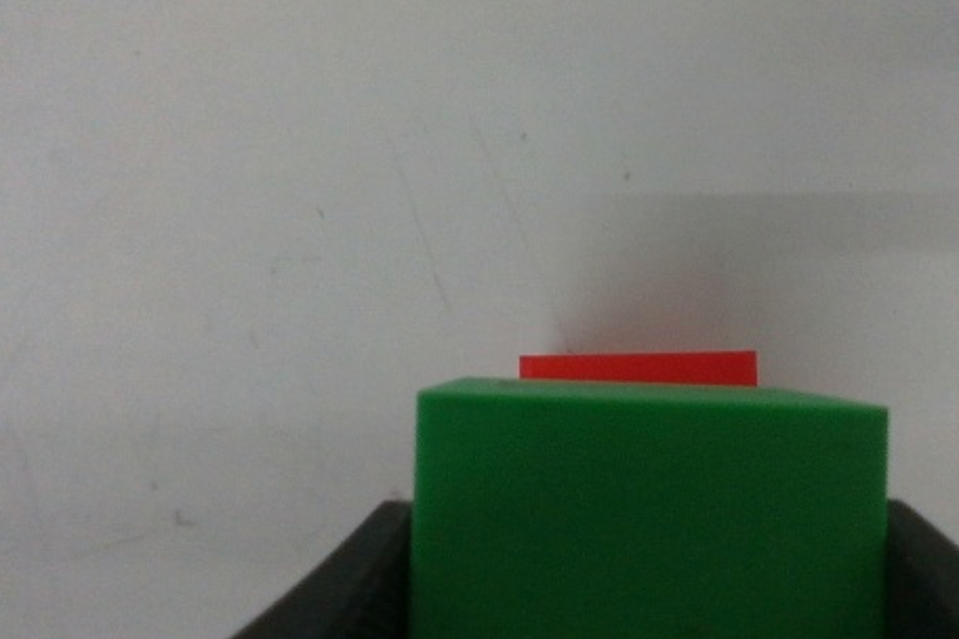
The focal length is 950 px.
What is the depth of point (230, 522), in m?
0.240
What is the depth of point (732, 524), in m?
0.105
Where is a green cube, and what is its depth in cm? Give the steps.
Pixel: (650, 520)
Edge pixels: (413, 542), (882, 552)
Apparent size = sqrt((882 - 413)**2 + (552 - 542)**2) = 469 px
Actual size ~ 5.2 cm
Distance from the camera = focal length * actual size / apparent size = 950 * 5.2 / 469 = 10.5 cm
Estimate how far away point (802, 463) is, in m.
0.107
